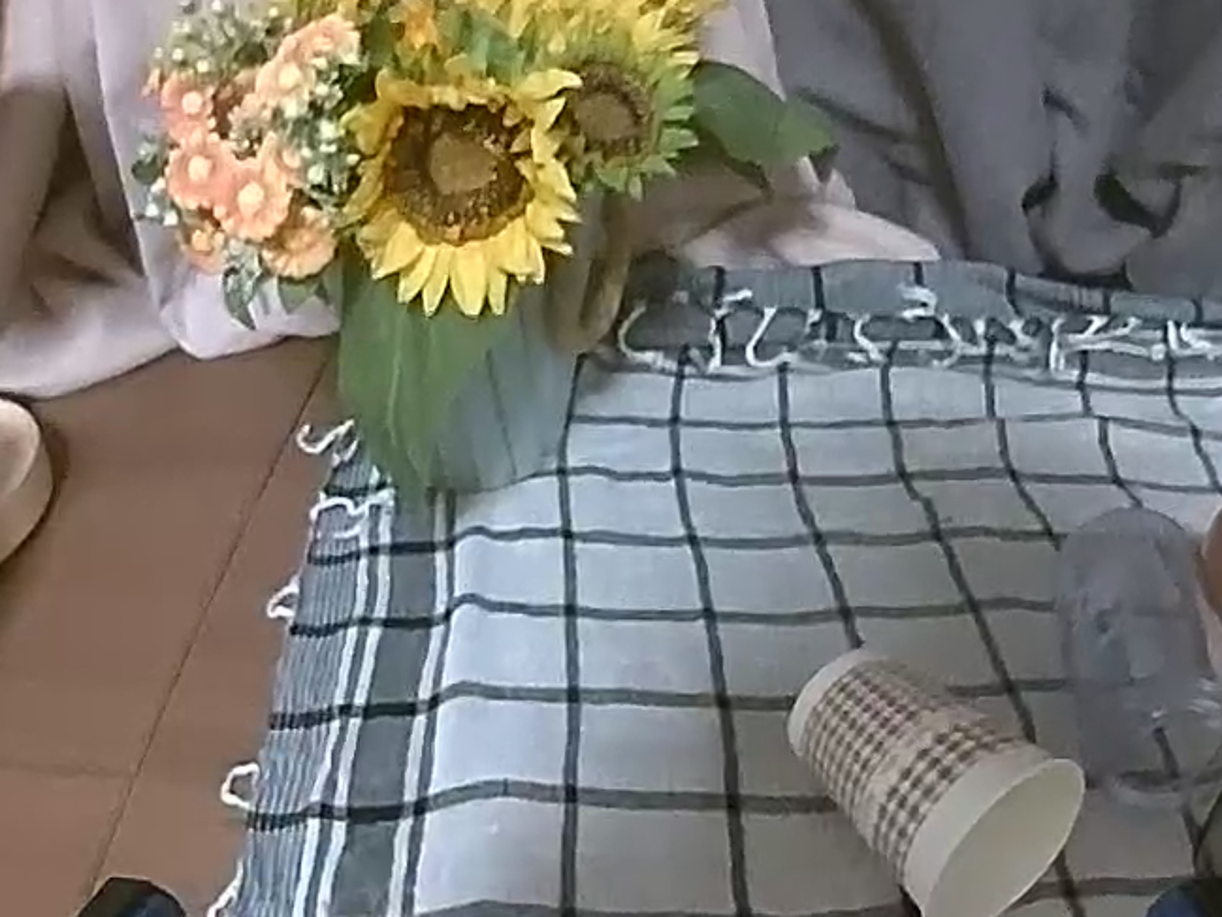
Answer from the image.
(1) Is the cup thinner than 0.028 metres in width? Return a boolean.
Solution: False
(2) Holding the camera still, in which sideways direction must the cup be moved to be centred in the image?
Solution: Left.
